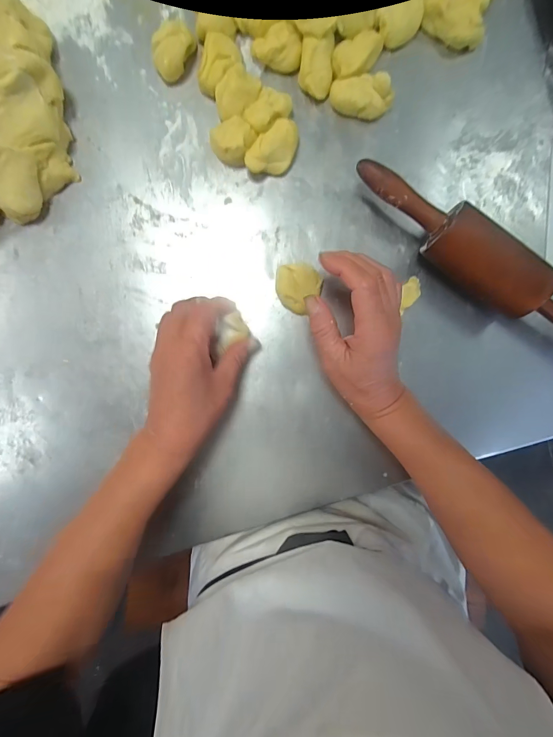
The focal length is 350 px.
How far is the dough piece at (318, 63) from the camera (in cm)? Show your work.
Endpoints: (319, 37), (315, 101)
True size ≈ 6.3 cm
Size in the image = √((319 - 315)² + (101 - 37)²) = 64 px
Depth = focal length × true size / size in the image = 350 × 6.3 / 64 = 34.5 cm
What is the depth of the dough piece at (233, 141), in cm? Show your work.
Endpoints: (234, 115), (234, 167)
True size ≈ 5.2 cm
Size in the image = 167 - 115 = 52 px
Depth = focal length × true size / size in the image = 350 × 5.2 / 52 = 35.0 cm
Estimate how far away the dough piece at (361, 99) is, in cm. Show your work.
Endpoints: (328, 96), (393, 96)
True size ≈ 6.5 cm
Size in the image = 393 - 328 = 65 px
Depth = focal length × true size / size in the image = 350 × 6.5 / 65 = 35.0 cm
